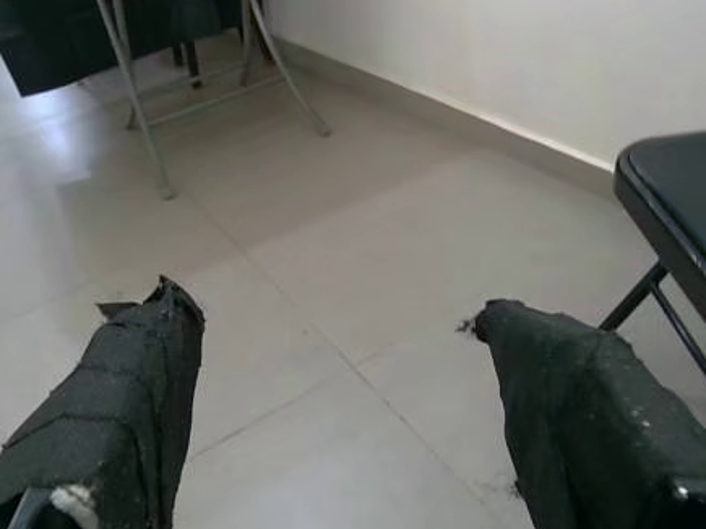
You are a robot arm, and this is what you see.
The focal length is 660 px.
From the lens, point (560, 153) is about 1422 millimetres away.
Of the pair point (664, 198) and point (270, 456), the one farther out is point (270, 456).
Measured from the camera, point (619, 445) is 71 millimetres away.
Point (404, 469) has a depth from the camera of 969 millimetres.
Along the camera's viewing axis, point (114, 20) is 1620 millimetres out.
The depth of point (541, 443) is 88 millimetres.
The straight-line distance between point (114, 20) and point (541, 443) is 1773 millimetres.
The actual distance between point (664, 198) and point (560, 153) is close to 744 millimetres.
